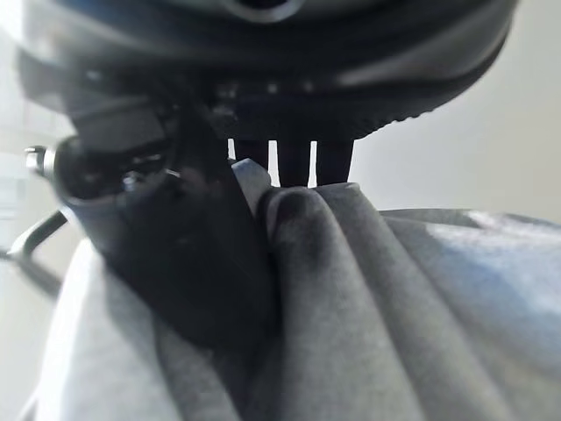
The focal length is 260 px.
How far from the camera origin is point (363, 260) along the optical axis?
0.08 meters

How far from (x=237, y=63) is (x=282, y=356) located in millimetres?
61

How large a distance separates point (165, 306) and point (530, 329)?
90 millimetres

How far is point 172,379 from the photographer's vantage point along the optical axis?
5.0 centimetres

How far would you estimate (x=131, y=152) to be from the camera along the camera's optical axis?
0.05 m

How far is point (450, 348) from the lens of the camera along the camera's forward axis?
6.1 cm

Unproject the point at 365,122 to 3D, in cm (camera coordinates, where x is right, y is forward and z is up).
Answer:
(2.3, 7.2, 2.7)

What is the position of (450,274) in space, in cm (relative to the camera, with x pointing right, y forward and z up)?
(5.2, 8.0, -1.7)

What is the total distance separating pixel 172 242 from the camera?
51 mm

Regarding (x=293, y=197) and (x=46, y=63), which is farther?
(x=293, y=197)

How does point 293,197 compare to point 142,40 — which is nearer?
point 142,40

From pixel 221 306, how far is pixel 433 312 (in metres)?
0.05

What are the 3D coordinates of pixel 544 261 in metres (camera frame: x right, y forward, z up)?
(0.080, 0.079, -0.013)

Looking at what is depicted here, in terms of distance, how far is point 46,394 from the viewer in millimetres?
37

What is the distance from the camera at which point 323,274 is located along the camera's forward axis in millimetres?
63

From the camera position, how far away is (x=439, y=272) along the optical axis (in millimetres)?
81

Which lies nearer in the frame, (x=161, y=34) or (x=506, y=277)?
(x=161, y=34)

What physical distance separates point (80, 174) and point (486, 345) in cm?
9.9

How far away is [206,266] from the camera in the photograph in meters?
0.05

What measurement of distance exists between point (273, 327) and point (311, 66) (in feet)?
0.19

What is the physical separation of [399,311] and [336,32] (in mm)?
64
